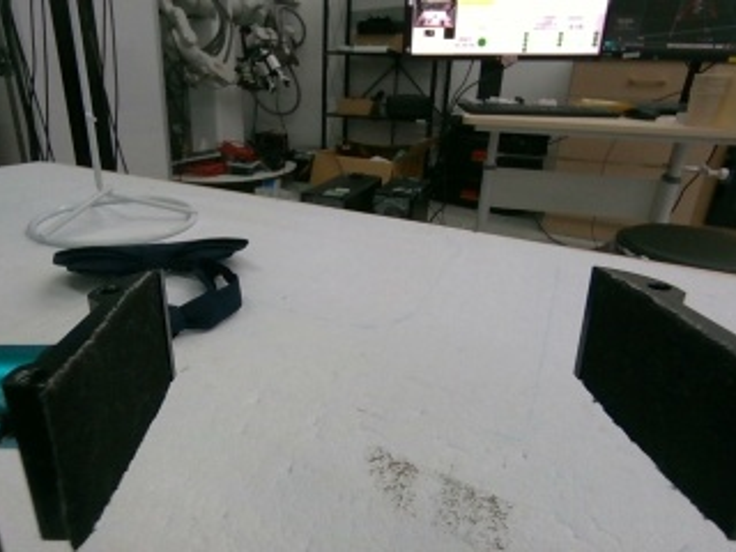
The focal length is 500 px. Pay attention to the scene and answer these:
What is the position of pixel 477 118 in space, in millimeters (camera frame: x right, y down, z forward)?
(289, -423, 1370)

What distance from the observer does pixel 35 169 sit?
596 mm

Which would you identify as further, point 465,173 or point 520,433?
point 465,173

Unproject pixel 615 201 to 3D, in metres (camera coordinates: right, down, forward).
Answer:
(0.846, -0.258, 1.800)

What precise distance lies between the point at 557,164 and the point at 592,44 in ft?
2.894

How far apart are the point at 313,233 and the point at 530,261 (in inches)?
6.65

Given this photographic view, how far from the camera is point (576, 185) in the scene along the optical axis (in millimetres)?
1801

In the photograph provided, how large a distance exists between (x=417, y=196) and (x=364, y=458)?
172.9 centimetres

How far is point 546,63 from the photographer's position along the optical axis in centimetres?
274.8

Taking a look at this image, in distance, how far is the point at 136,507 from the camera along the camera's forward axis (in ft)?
0.508

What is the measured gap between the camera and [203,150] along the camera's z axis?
312.7 centimetres

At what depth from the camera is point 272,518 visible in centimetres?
15.6

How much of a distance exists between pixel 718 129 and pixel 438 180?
67.28 inches

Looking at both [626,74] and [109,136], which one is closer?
[109,136]

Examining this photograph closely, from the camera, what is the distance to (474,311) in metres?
0.298

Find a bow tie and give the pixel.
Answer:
[157, 258]

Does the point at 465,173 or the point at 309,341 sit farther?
the point at 465,173

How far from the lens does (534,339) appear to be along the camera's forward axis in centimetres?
27.3
